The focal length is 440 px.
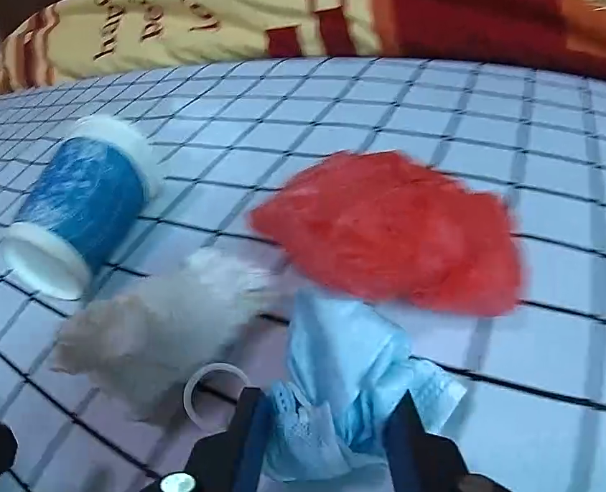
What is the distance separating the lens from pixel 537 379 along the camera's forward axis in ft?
0.432

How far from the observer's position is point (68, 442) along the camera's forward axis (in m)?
0.148

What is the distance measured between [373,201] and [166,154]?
214 millimetres

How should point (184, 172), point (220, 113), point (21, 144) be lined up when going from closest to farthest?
point (184, 172), point (220, 113), point (21, 144)

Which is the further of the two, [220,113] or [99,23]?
[99,23]

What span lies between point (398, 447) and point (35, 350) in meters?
0.186

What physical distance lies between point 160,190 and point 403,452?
23.3 centimetres

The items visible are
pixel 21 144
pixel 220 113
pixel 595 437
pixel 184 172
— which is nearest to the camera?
pixel 595 437

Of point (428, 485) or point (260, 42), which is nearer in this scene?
point (428, 485)

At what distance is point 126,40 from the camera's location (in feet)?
1.729

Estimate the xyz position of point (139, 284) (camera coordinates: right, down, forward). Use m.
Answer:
(-0.059, 0.013, 0.152)

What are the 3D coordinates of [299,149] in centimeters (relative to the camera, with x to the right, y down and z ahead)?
(-0.2, -6.1, 27.6)

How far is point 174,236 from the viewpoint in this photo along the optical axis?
234 millimetres

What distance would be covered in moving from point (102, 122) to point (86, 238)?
69 millimetres

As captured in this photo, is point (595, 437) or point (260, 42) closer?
point (595, 437)

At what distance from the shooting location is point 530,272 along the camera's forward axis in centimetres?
16.7

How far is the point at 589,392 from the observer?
0.401 feet

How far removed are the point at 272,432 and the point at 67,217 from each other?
145 millimetres

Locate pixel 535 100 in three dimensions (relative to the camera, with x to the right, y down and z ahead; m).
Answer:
(0.168, -0.111, 0.280)

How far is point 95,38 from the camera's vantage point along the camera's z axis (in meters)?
0.555

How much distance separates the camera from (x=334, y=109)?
0.310 metres

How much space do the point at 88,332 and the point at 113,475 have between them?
5.6 centimetres

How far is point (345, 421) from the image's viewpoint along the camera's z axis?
0.108 metres
